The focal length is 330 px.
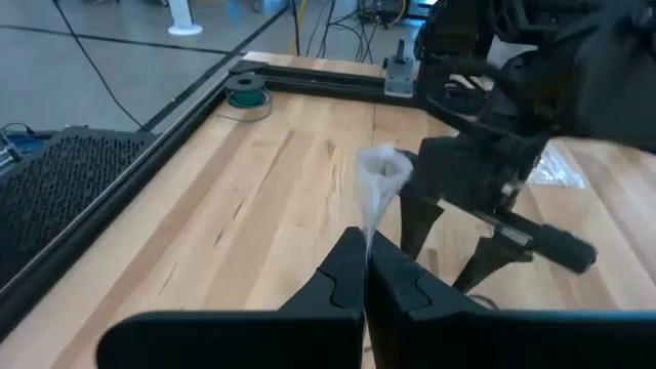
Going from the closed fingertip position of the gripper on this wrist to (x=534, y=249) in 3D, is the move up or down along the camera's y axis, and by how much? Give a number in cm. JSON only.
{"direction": "down", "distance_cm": 2.3}

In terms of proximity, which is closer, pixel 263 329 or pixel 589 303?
pixel 263 329

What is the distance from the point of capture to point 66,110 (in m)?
2.05

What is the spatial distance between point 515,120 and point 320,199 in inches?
9.34

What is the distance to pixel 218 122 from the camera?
0.54 meters

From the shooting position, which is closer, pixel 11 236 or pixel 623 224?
pixel 623 224

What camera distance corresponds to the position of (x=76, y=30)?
317.4 cm

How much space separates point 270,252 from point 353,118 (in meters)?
0.30

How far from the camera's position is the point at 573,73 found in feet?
0.59

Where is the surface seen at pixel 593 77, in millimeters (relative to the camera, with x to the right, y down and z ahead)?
(136, -57, 170)

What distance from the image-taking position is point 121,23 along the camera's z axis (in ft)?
11.15

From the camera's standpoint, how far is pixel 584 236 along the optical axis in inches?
15.13

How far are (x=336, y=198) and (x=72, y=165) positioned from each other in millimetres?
596

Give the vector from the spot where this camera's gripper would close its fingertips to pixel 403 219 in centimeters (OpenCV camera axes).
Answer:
(5.4, 0.9, 18.2)

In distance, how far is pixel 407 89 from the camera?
613 mm

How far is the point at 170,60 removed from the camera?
2716mm

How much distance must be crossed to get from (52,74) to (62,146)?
7.794 ft

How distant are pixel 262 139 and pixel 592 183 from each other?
47.8 cm

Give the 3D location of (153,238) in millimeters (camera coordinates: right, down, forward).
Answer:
(-191, 55, 356)

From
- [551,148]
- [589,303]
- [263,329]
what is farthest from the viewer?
[551,148]

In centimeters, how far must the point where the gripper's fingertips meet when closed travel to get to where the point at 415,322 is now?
5.4

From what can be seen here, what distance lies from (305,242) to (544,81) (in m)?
0.26

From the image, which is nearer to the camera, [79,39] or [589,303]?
[589,303]

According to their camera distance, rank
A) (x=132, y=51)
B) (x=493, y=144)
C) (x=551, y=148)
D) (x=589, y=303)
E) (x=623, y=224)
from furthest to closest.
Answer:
(x=132, y=51) → (x=551, y=148) → (x=623, y=224) → (x=589, y=303) → (x=493, y=144)

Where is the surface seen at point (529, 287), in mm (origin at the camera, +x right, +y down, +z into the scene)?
(199, 100, 330)

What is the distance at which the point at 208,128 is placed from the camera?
0.52m

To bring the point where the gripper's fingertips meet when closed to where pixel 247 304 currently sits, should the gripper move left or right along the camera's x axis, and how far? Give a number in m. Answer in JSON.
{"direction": "left", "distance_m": 0.086}
